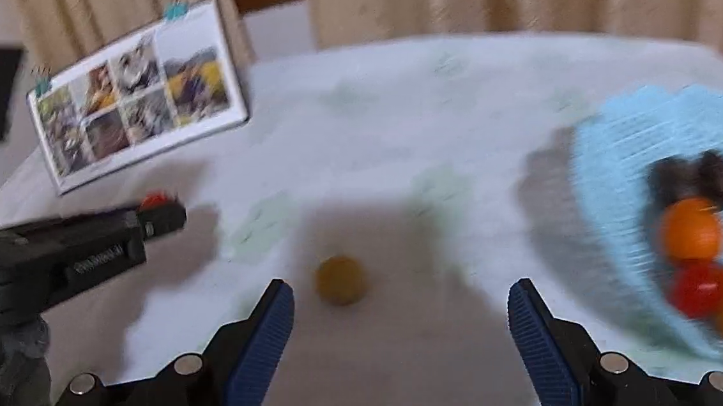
the brown fruit, width
2.8 cm.
How far is the brown fruit located at (342,279) located from the basket located at (607,139)?
16.7 cm.
Give the depth of the basket relative to the camera.
20.3 cm.
Compute the depth of the brown fruit in camera coordinates.
19.3 cm.
